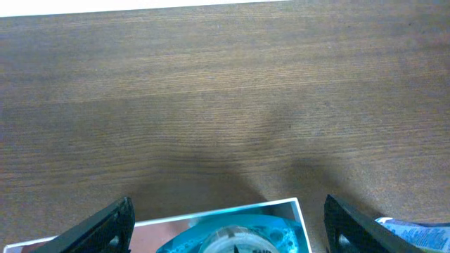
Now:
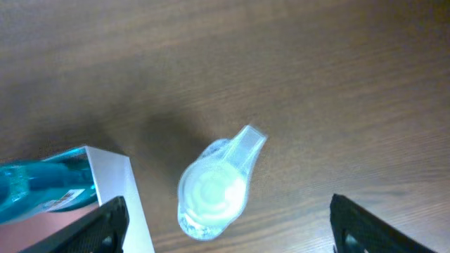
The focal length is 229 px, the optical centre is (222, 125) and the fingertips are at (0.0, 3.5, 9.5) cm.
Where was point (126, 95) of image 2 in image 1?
[269, 129]
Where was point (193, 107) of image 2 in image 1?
[344, 158]
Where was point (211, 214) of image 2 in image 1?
out of view
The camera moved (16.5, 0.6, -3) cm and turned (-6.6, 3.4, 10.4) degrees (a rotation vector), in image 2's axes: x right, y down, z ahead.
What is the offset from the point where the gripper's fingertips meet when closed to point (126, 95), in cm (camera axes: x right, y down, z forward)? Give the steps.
Match in image 1: (269, 129)
Lens distortion: small
Corrected for the turn = (269, 129) rotated by (6.6, -3.4, -10.4) degrees = (253, 95)
Shift in x = 253 - 126 = 127 px
Pixels from centre = 253 - 222 = 31 px
Depth = (focal length * move right - pixels from centre * move ahead) / shift = (229 * 16.5 - 31 * (-3)) / 127 = (3778.5 - (-93)) / 127 = 3871.5 / 127 = 30.5 cm
Right of the camera: about -12.9 cm
Down from the camera: about -4.1 cm
From the fingertips = (right, down, depth) - fingertips = (-12.9, -4.1, 30.5) - (0.0, 3.5, 9.5) = (-12.9, -7.6, 21.0) cm
Between the fingers? no
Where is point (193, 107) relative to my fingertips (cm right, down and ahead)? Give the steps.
Match in image 1: (344, 158)
Lens distortion: small
Corrected for the turn = (344, 158) rotated by (6.6, -3.4, -10.4) degrees = (328, 110)
Shift in x = 328 - 193 = 135 px
Pixels from centre = 328 - 222 = 106 px
Depth = (focal length * move right - pixels from centre * move ahead) / shift = (229 * 16.5 - 106 * (-3)) / 135 = (3778.5 - (-318)) / 135 = 4096.5 / 135 = 30.3 cm
Right of the camera: about -4.0 cm
Down from the camera: about -2.4 cm
From the fingertips = (right, down, depth) - fingertips = (-4.0, -2.4, 30.3) - (0.0, 3.5, 9.5) = (-4.0, -5.9, 20.8) cm
Between the fingers? no
